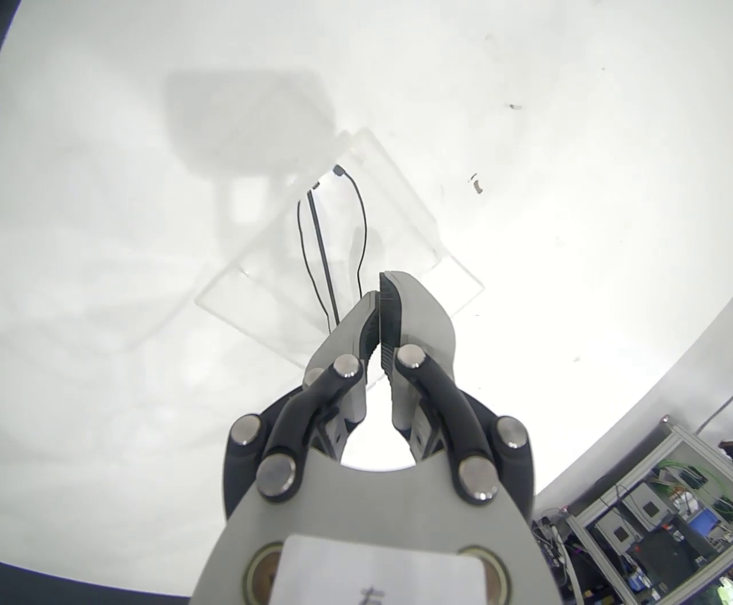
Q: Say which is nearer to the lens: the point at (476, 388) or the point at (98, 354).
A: The point at (98, 354)
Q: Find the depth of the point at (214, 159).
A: Around 0.118 m
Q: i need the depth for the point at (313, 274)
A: Around 0.155 m
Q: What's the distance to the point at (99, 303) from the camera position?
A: Around 0.130 m
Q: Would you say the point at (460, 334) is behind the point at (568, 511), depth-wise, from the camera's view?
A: No
